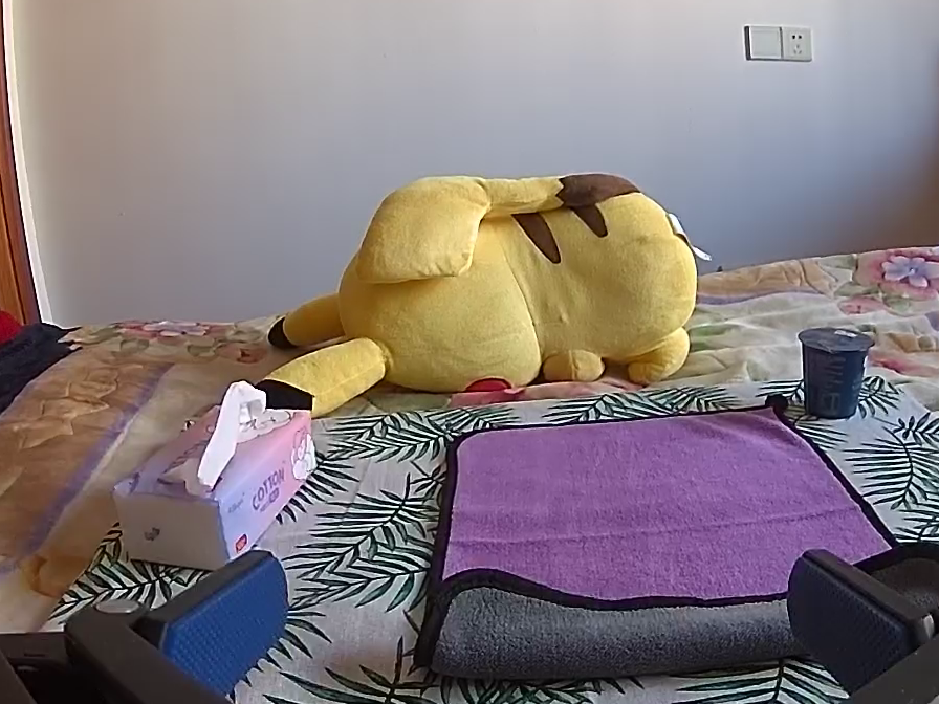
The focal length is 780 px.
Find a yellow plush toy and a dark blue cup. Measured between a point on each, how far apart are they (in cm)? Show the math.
Yellow plush toy: at (526, 290), depth: about 80.9 cm
Dark blue cup: at (832, 372), depth: about 63.9 cm
Offset in the image plane: about 27.9 cm
Depth offset = 80.9 - 63.9 = 17.0 cm
Straight-line distance = sqrt(offset in the image plane^2 + depth offset^2) = sqrt(27.9^2 + 17.0^2) = 32.7 cm
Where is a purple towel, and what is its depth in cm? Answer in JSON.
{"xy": [647, 495], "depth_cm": 53.3}
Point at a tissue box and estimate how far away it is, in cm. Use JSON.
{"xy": [222, 489], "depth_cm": 45.8}
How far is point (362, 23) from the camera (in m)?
1.632
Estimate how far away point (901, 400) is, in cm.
68.5
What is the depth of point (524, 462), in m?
0.598
